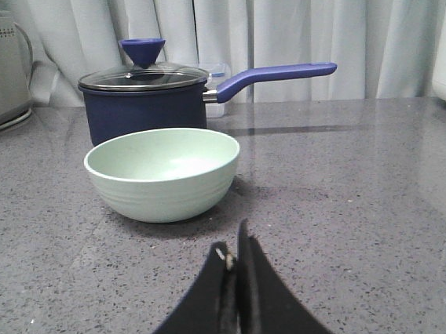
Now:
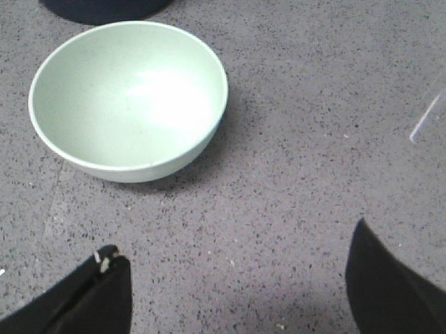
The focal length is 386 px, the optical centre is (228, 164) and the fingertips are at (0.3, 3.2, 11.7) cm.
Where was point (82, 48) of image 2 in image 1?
[127, 144]
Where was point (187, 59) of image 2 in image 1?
[209, 151]
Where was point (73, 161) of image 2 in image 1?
[116, 183]
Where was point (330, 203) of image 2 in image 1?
[344, 238]
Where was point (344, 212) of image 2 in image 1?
[359, 243]
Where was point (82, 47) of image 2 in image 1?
[127, 144]
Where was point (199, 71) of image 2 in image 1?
[218, 155]
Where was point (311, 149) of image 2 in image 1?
[320, 209]
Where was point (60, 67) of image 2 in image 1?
[108, 152]
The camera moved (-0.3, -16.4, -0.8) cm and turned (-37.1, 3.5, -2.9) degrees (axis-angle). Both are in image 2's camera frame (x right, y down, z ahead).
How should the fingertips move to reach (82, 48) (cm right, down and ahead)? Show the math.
In image 1: (127, 144)
Lens distortion: small
With the camera's turn undone = (127, 144) rotated by (37.1, -3.5, 2.9) degrees = (74, -174)
Shift in y = -174 - 48 = -222 px
Pixels from centre = -174 - 164 = -338 px
Depth = (focal length * move down - pixels from centre * move ahead) / shift = (386 * (-16.4) - (-338) * (-0.8)) / (-222) = (-6330.4 - 270.4) / (-222) = -6600.8 / (-222) = 29.7 cm
Right of the camera = (x - centre x) * depth / focal length = (82 - 228) * 29.7 / 386 = -11.2 cm
Down from the camera = (y - centre y) * depth / focal length = (48 - 164) * 29.7 / 386 = -8.9 cm
Offset = (right, down, depth) - fingertips = (-11.2, -8.9, 29.7) - (0.3, 3.2, 11.7) = (-11.5, -12.1, 18.0) cm
Is that point where the fingertips would close? no
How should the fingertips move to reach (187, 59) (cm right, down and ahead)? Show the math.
In image 1: (209, 151)
Lens distortion: small
With the camera's turn undone = (209, 151) rotated by (37.1, -3.5, 2.9) degrees = (184, -152)
Shift in y = -152 - 59 = -211 px
Pixels from centre = -152 - 164 = -316 px
Depth = (focal length * move down - pixels from centre * move ahead) / shift = (386 * (-16.4) - (-316) * (-0.8)) / (-211) = (-6330.4 - 252.8) / (-211) = -6583.2 / (-211) = 31.2 cm
Right of the camera = (x - centre x) * depth / focal length = (187 - 228) * 31.2 / 386 = -3.3 cm
Down from the camera = (y - centre y) * depth / focal length = (59 - 164) * 31.2 / 386 = -8.5 cm
Offset = (right, down, depth) - fingertips = (-3.3, -8.5, 31.2) - (0.3, 3.2, 11.7) = (-3.6, -11.7, 19.5) cm
Is that point where the fingertips would close? no
